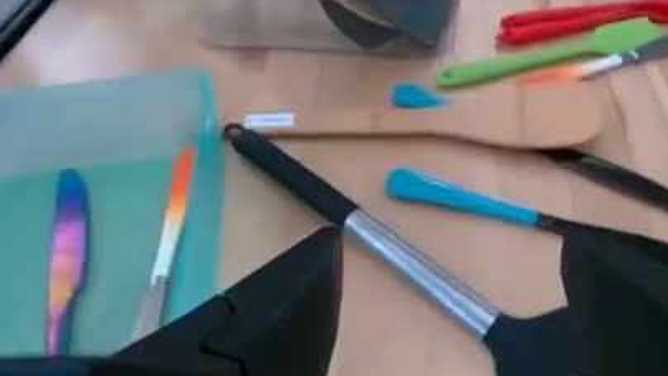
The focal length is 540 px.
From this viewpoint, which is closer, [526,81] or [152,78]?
[152,78]

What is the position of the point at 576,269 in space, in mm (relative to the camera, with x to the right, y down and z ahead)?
(45, 15, 95)

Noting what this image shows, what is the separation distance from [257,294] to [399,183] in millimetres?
287

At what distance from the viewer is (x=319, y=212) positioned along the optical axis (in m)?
0.35

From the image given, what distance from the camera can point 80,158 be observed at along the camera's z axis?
0.40 metres

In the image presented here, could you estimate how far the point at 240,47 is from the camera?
485mm

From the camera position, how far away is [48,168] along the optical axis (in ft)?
1.34

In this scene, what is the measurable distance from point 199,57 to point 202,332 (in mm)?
444

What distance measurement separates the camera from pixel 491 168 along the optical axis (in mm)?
363

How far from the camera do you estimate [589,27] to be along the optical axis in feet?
1.47

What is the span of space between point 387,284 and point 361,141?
118 millimetres

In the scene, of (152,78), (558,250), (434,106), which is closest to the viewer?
(558,250)

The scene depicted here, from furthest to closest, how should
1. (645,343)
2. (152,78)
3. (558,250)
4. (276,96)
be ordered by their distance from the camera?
1. (276,96)
2. (152,78)
3. (558,250)
4. (645,343)

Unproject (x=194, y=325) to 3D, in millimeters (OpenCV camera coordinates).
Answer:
(-17, 17, 70)

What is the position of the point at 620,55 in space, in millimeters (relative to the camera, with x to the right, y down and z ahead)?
(240, -111, 415)

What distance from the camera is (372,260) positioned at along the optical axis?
1.083ft

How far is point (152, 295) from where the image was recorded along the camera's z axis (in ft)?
1.09

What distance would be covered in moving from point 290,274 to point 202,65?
16.48 inches

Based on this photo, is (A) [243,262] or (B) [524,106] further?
(B) [524,106]

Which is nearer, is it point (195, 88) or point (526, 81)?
point (195, 88)

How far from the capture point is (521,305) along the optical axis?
298 millimetres

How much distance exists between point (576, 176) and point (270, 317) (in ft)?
1.08

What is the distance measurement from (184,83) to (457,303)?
220 mm
